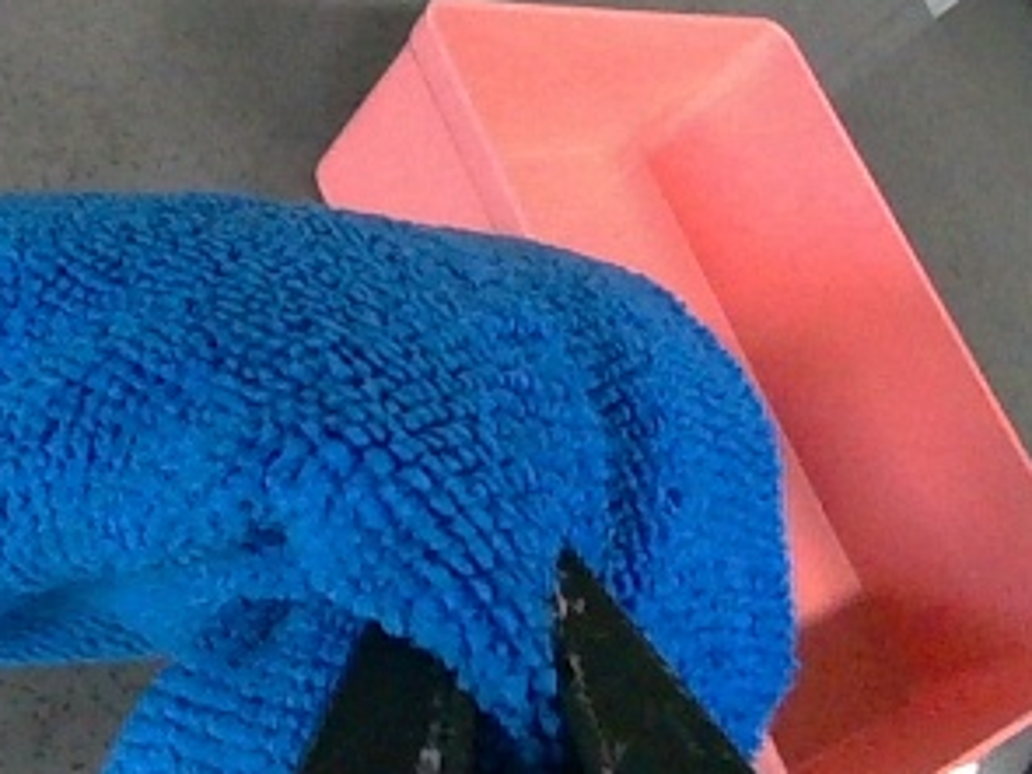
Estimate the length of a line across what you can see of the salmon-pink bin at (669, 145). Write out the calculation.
Actual size ≈ 36.6 cm
Edge pixels: (469, 2), (1019, 727)
Size in the image = sqrt((1019 - 469)^2 + (727 - 2)^2) = 910 px
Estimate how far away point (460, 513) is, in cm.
8.9
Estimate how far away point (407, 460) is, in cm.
9.1
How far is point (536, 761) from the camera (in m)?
0.084
